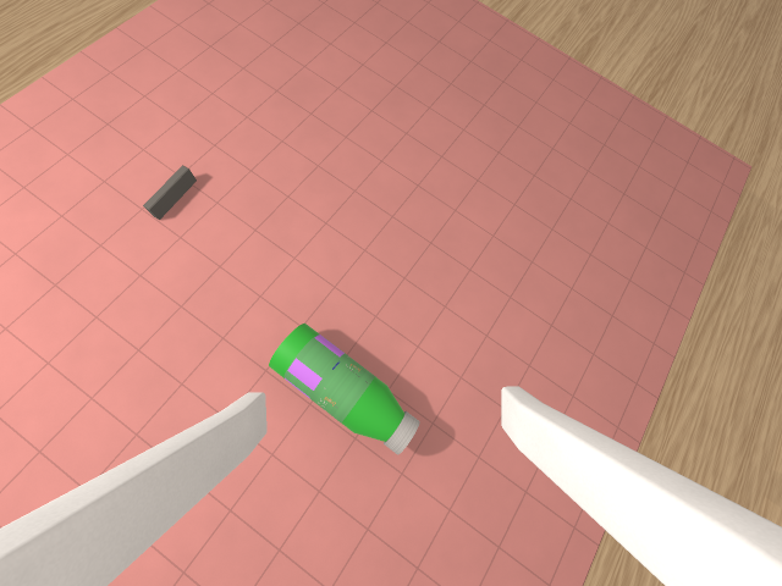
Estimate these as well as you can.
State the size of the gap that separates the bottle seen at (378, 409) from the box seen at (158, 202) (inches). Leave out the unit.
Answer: 6.8
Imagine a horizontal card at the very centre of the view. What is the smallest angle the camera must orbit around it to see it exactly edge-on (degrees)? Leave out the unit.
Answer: 71
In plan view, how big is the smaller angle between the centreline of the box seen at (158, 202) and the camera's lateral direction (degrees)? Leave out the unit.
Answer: 60
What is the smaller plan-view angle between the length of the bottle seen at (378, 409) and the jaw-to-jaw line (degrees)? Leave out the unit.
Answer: 37
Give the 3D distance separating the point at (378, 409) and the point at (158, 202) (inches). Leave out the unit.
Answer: 10.4
